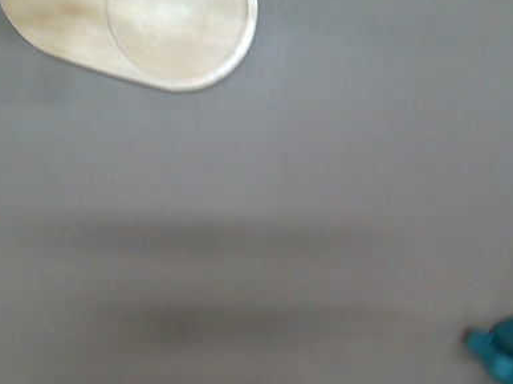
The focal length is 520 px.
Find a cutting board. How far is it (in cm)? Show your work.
Position in the image: (153, 8)
Edge pixels: (3, 10), (256, 10)
Apparent span = 256 - 3 = 253 px
Actual span ≈ 21.2 cm
Depth = focal length · actual span / apparent span = 520 · 21.2 / 253 = 43.6 cm
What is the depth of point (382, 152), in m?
0.480
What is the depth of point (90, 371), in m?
0.514
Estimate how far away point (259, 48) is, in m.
0.450
